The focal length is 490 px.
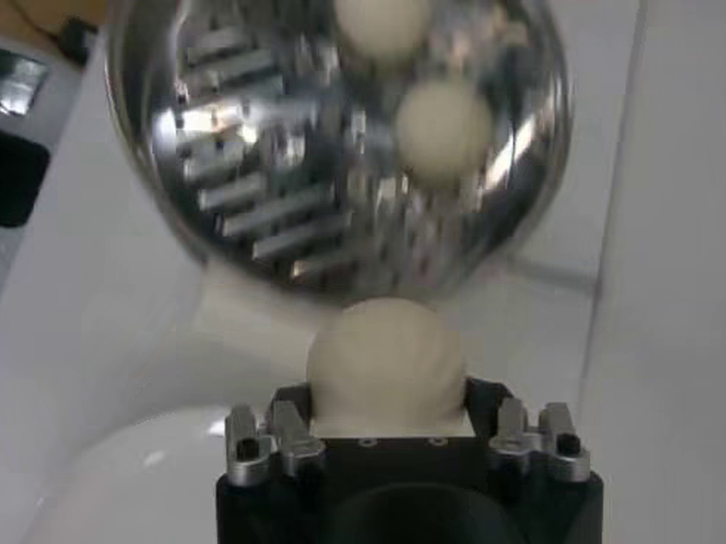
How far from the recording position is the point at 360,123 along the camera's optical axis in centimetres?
37.6

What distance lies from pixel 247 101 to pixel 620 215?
443 mm

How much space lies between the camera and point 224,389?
470 millimetres

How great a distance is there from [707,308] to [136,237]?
0.635 m

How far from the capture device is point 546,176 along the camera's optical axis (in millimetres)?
319

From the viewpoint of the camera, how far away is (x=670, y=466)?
52.5 centimetres

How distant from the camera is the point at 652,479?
20.41 inches

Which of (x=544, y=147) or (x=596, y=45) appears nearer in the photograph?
(x=544, y=147)

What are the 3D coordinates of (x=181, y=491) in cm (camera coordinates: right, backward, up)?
(-16.7, -44.2, -20.1)

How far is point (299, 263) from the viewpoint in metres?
0.356

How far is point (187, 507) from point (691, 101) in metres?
0.737

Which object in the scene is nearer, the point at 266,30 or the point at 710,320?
the point at 266,30

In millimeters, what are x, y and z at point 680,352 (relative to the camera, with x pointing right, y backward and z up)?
(364, -547, -92)

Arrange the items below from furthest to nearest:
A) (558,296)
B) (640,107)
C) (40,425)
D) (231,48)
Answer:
(640,107) > (558,296) > (40,425) > (231,48)

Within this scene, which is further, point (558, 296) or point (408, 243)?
point (558, 296)

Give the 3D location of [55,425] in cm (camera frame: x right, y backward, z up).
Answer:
(-27.9, -43.8, -13.9)

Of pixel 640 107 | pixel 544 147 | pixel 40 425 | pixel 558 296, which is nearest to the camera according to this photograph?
pixel 544 147

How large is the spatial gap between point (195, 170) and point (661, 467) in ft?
1.837

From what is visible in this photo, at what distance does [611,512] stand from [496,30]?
1.596 feet

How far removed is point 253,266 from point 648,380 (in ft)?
1.501

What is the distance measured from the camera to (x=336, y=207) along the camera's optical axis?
0.366m

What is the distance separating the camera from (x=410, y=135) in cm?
35.2

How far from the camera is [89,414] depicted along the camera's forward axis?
1.459ft
